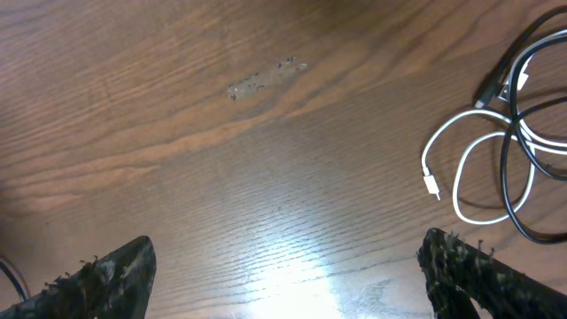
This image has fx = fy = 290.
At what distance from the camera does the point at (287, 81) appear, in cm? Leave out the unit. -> 27.9
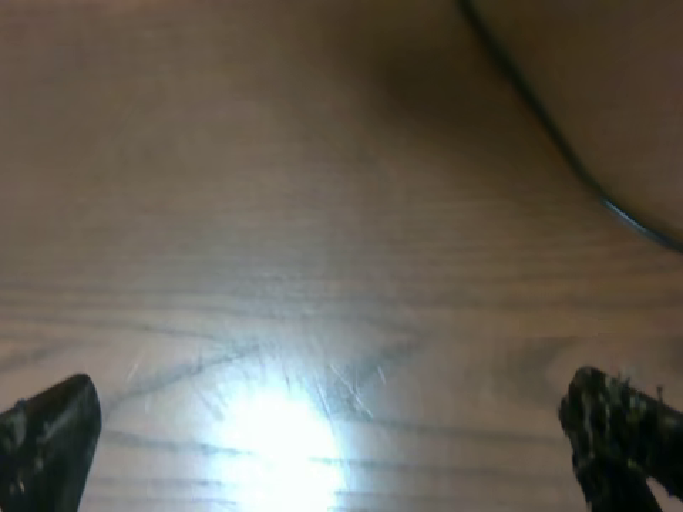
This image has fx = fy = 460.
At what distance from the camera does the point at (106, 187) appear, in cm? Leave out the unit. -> 23.7
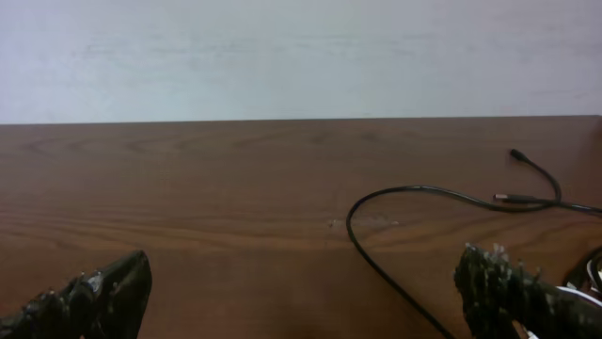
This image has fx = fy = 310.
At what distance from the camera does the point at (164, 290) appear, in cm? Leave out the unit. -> 28.3
